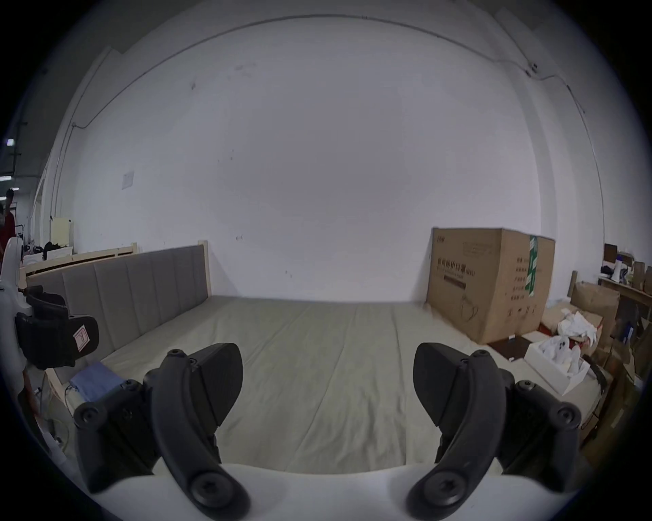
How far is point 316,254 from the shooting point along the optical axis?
1.161m

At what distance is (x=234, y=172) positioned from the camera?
109.5 centimetres

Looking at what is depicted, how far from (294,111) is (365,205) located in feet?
2.632

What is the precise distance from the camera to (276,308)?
3.426 ft

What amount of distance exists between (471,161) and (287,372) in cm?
165.5

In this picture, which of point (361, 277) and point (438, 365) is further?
point (361, 277)

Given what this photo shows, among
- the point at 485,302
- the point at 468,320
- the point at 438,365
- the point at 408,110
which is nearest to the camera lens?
the point at 438,365

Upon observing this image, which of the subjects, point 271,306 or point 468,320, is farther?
point 271,306

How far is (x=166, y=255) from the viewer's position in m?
0.766

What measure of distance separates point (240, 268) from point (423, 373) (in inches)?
49.56

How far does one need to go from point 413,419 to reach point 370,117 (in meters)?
1.478

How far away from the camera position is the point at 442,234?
101.2cm

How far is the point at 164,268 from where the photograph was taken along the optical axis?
0.744m

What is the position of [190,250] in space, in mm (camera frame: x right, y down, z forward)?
(-804, -64, 968)

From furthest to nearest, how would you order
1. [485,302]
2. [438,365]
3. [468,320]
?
[468,320] > [485,302] > [438,365]

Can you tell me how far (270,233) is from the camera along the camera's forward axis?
115.1 cm

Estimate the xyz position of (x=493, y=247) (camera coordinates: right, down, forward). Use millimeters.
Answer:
(678, -55, 585)

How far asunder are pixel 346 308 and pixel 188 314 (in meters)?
0.894

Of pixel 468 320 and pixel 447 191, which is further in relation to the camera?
pixel 447 191

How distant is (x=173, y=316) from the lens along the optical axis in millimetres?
788

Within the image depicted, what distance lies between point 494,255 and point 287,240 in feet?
3.548

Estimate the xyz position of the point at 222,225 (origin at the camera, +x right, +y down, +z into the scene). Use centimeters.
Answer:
(-68.1, -23.8, 115.0)

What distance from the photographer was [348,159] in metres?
1.065
